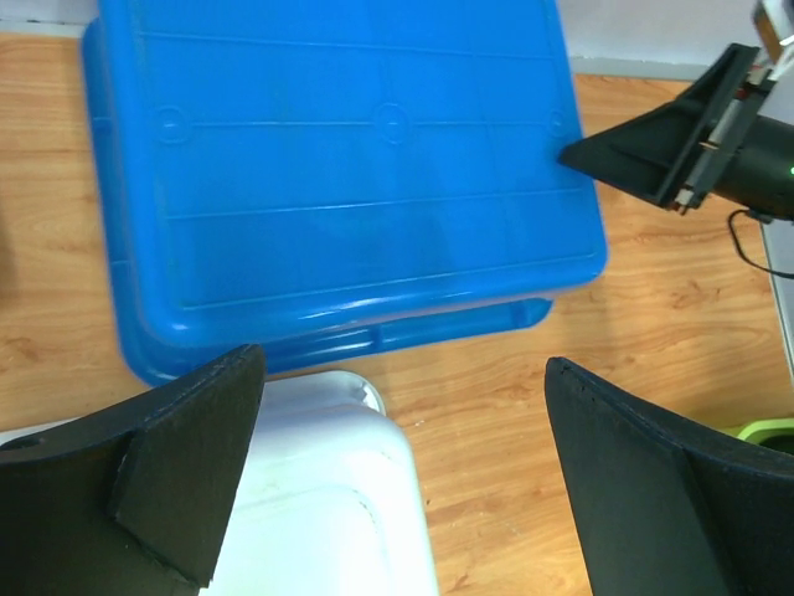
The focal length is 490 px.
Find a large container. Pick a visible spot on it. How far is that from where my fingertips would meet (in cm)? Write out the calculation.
Where the fingertips would meet: at (402, 362), depth ~ 14.9 cm
Large container: at (331, 179), depth ~ 30.8 cm
Ahead = object depth - fingertip depth = 30.8 - 14.9 = 15.9 cm
Right of the fingertips ~ -4.6 cm
Down from the fingertips ~ -9.7 cm
Total distance = sqrt(ahead**2 + right**2 + down**2) = sqrt(15.9**2 + (-4.6)**2 + (-9.7)**2) = 19.2 cm
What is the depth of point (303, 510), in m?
0.26
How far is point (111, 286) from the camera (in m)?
0.37
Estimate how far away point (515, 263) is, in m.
0.35
